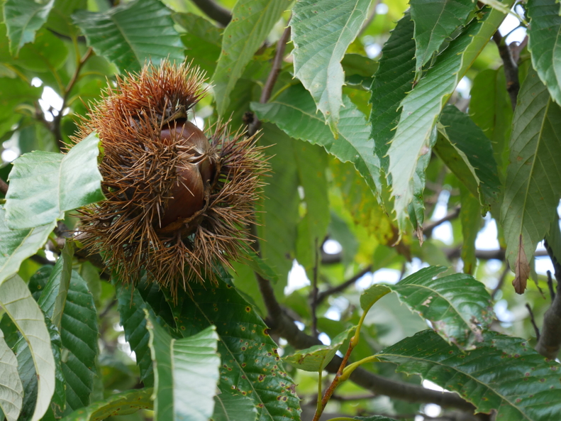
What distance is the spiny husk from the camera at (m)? 0.267
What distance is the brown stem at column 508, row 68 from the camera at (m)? 0.342
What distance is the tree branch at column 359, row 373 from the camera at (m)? 0.383
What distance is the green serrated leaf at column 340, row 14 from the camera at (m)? 0.278
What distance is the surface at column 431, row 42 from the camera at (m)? 0.268
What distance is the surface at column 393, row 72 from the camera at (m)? 0.290
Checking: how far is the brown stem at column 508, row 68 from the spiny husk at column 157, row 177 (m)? 0.169
